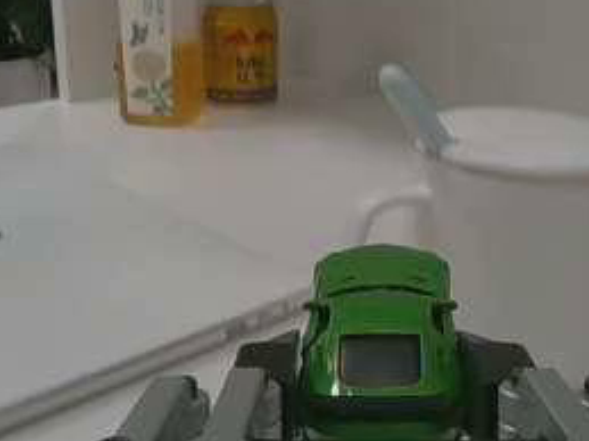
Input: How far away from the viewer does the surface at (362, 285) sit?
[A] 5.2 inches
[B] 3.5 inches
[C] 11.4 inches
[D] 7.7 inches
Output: [D]
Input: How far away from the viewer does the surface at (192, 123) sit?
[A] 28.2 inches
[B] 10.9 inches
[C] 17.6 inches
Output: [A]
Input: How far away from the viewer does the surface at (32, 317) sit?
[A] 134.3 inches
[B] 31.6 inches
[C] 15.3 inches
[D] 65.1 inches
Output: [C]
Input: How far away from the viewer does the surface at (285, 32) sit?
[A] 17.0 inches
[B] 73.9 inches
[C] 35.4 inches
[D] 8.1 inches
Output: [C]
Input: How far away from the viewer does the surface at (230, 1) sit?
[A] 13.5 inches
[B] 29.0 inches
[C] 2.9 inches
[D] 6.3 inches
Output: [B]
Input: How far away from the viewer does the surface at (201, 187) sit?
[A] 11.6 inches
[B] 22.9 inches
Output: [B]
